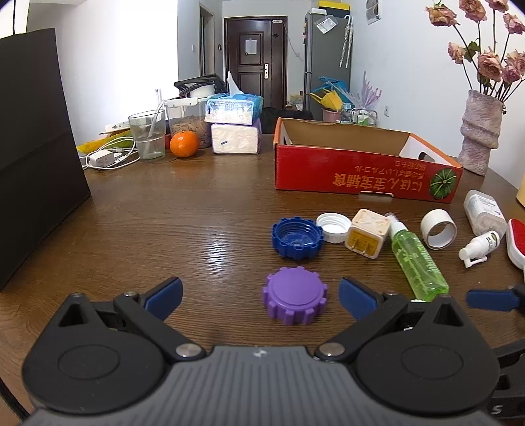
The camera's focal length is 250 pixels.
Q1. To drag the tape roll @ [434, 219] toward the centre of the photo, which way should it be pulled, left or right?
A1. left

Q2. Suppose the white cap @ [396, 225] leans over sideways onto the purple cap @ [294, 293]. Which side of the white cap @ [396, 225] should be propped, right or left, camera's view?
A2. left

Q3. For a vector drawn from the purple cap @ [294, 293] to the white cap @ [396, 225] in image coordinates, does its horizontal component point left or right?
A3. right

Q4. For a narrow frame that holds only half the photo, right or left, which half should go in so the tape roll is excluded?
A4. left

